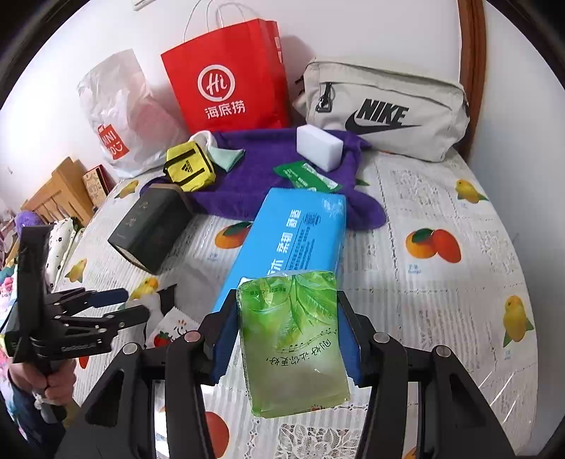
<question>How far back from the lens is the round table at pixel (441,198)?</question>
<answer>approx. 27.5 cm</answer>
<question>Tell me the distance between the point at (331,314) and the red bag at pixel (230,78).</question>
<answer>approx. 43.3 cm</answer>
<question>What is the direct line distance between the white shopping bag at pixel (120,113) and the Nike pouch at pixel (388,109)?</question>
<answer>approx. 53.5 cm</answer>
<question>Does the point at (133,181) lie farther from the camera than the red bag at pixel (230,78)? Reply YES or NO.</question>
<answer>YES</answer>
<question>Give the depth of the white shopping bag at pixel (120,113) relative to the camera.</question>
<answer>approx. 29.8 cm</answer>
